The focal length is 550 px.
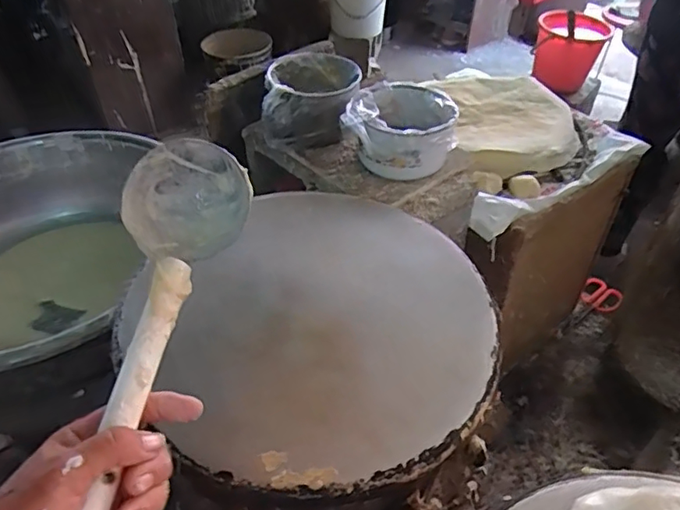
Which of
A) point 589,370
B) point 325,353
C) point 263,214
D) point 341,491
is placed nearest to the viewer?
point 341,491

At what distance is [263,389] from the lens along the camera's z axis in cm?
49.9

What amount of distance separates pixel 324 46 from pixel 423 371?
64.4cm

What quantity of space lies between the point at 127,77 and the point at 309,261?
189.5 cm

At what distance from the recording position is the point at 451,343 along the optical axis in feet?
1.78

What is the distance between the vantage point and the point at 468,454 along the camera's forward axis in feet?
1.89

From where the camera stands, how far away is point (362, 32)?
89.85 inches

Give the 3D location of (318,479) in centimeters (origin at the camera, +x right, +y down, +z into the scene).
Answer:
(-1.8, 18.4, 44.9)

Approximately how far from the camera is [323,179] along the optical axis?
0.84m

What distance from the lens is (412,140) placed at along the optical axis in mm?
758

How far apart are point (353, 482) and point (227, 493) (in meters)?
0.11

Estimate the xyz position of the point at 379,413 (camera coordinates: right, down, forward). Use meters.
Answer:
(0.035, 0.141, 0.485)

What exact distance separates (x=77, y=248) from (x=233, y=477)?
0.85 m

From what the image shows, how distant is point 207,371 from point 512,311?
0.77 meters

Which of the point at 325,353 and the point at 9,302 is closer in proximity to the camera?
the point at 325,353

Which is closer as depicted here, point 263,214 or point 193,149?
point 193,149

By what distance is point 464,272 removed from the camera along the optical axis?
2.019 ft

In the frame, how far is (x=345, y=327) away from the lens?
1.815 ft

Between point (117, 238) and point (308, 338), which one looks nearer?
point (308, 338)

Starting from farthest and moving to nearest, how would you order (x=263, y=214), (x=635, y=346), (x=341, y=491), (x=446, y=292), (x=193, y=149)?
(x=635, y=346)
(x=263, y=214)
(x=446, y=292)
(x=341, y=491)
(x=193, y=149)

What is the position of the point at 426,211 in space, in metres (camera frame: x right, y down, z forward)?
(0.126, -0.063, 0.791)

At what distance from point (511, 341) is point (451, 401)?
746mm

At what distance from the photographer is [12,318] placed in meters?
1.00
